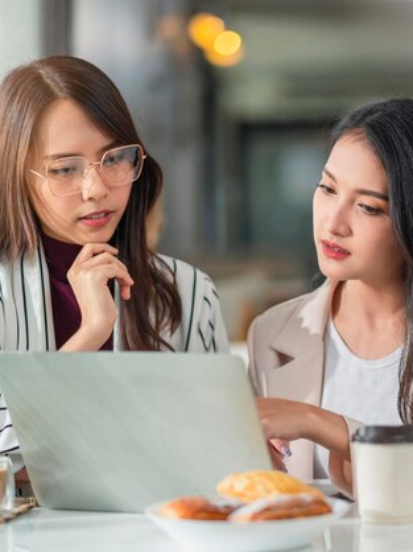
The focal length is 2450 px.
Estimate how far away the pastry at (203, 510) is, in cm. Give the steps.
Endpoints: (158, 507), (236, 510)
True span ≈ 8.8 cm
Apparent span = √((236 − 158)² + (510 − 507)²) = 78 px
Depth = focal length × true span ÷ apparent span = 2450 × 8.8 ÷ 78 = 276.4 cm
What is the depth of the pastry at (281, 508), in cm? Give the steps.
Endpoints: (229, 516), (332, 508)
True span ≈ 11.6 cm
Apparent span = √((332 − 229)² + (516 − 508)²) = 103 px
Depth = focal length × true span ÷ apparent span = 2450 × 11.6 ÷ 103 = 275.9 cm
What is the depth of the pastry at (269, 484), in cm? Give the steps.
Endpoints: (216, 492), (309, 484)
True span ≈ 10.6 cm
Apparent span = √((309 − 216)² + (492 − 484)²) = 93 px
Depth = focal length × true span ÷ apparent span = 2450 × 10.6 ÷ 93 = 279.2 cm
